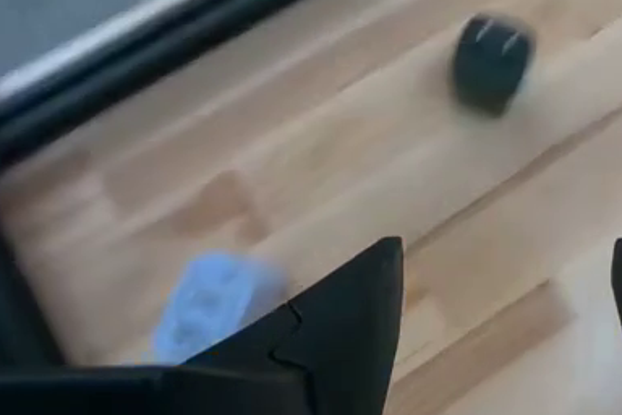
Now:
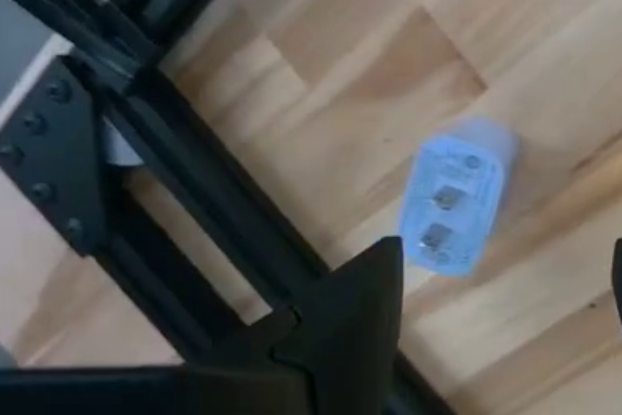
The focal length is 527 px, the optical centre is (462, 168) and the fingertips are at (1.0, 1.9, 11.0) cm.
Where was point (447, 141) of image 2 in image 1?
[224, 260]
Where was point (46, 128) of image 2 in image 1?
out of view
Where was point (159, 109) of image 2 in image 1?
out of view
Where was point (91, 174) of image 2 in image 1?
out of view
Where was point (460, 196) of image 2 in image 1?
[219, 302]
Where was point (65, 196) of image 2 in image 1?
out of view
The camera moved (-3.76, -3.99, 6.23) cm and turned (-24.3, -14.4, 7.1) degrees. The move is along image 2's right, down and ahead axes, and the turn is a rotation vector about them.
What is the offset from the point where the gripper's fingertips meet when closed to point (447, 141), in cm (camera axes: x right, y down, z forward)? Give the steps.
In image 1: (224, 260)
Lens distortion: small
With the camera's turn undone = (224, 260) rotated by (24.3, 14.4, -7.1) degrees = (369, 53)
Shift in y = 53 - 141 = -88 px
Pixels from centre = 53 - 168 = -115 px
Depth = (focal length * move down - pixels from centre * move ahead) / shift = (527 * (-3.99) - (-115) * 6.23) / (-88) = (-2102.73 - (-716.45)) / (-88) = -1386.28 / (-88) = 15.8 cm
Right of the camera = (x - centre x) * depth / focal length = (447 - 462) * 15.8 / 527 = -0.4 cm
Down from the camera = (y - centre y) * depth / focal length = (141 - 168) * 15.8 / 527 = -0.8 cm
From the fingertips = (right, down, depth) - fingertips = (-0.4, -0.8, 15.8) - (1.0, 1.9, 11.0) = (-1.4, -2.7, 4.8) cm
Between the fingers? no
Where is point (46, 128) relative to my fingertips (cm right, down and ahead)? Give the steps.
In image 1: out of view, so can't triangulate
Depth ≈ 20.8 cm
Right of the camera ≈ -16.7 cm
Down from the camera ≈ -1.6 cm
From the fingertips = (right, down, depth) - fingertips = (-16.7, -1.6, 20.8) - (1.0, 1.9, 11.0) = (-17.7, -3.5, 9.8) cm
Between the fingers? no
